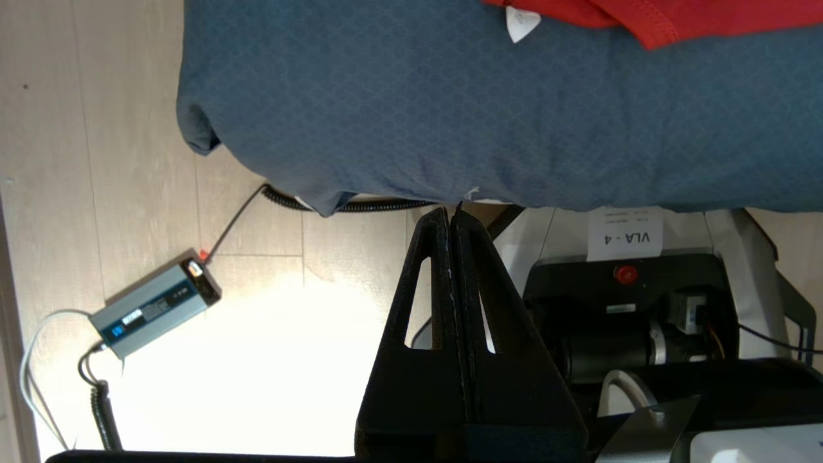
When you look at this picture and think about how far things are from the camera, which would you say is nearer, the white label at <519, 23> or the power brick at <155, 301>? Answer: white label
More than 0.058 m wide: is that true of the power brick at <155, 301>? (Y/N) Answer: Y.
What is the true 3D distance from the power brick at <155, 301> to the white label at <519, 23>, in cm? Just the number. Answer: 88.1
